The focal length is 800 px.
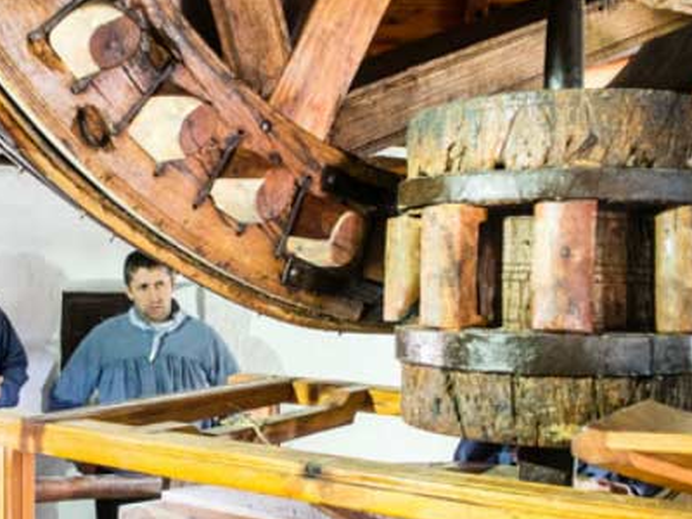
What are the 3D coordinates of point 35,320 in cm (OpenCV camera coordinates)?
(-147, 29, 368)

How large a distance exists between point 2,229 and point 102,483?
5.51ft

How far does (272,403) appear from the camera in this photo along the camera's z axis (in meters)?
1.96

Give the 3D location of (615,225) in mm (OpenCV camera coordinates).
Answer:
(373, -46, 1175)

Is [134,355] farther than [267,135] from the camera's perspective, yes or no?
Yes

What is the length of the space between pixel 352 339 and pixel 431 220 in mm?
3233

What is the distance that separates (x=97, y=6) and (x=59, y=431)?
2.21 feet

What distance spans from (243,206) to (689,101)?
0.71m

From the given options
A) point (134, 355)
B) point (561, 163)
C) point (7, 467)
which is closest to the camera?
point (561, 163)

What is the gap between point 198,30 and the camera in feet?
5.08

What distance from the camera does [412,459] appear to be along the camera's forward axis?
178 inches

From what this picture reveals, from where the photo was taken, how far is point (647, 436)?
786mm

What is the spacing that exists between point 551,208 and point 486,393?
270 mm

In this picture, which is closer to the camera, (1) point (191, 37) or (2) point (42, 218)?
(1) point (191, 37)

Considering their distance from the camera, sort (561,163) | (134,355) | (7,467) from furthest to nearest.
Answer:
(134,355)
(7,467)
(561,163)

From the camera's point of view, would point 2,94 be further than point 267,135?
No

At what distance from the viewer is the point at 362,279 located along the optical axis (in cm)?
163

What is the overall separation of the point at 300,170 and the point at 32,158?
0.48 m

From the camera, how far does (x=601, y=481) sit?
95.1 inches

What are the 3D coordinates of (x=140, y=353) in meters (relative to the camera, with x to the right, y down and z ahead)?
(-0.88, 0.40, 3.36)

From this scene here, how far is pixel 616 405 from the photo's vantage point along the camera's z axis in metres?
1.13

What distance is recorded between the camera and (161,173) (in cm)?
137

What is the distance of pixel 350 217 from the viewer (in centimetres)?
154
